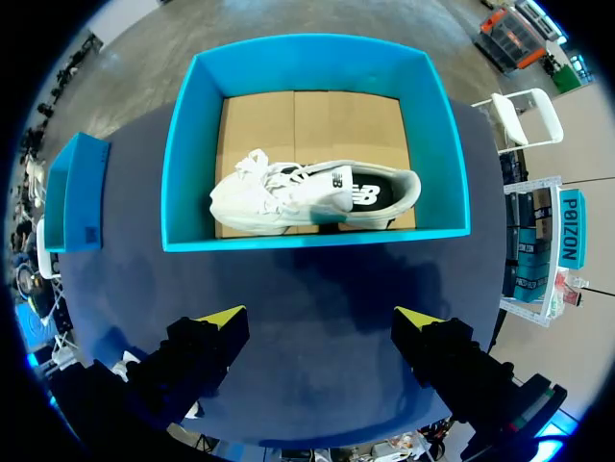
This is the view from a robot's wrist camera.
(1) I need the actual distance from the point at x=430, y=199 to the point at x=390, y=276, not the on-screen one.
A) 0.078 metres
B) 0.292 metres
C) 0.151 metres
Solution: C)
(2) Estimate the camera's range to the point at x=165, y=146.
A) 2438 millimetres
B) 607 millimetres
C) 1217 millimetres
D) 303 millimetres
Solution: D)
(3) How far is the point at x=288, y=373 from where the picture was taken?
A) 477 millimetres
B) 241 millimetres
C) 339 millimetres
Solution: C)
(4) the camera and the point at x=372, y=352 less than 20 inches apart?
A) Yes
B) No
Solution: A)
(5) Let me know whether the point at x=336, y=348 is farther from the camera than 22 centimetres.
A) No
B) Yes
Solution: B)
